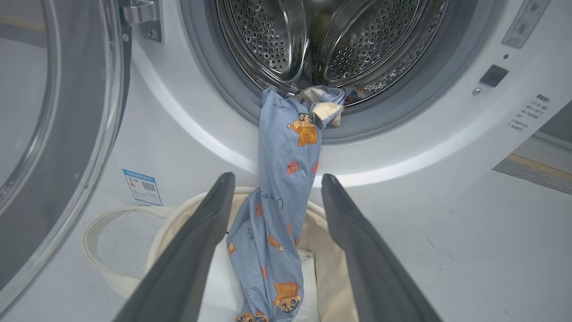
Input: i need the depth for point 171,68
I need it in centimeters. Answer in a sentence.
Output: The distance between the lens and point 171,68 is 28.3 centimeters.
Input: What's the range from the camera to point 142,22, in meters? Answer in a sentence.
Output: Point 142,22 has a depth from the camera of 0.222 meters.
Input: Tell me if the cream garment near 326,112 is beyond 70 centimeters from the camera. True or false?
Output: False
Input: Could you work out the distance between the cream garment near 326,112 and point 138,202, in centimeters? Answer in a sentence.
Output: distance from the cream garment near 326,112 to point 138,202 is roughly 45.5 centimeters
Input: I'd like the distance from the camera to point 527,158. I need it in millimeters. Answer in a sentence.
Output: Point 527,158 is at a depth of 1046 millimeters.
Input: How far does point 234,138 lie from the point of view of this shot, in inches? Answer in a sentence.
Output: The estimated depth of point 234,138 from the camera is 13.8 inches.
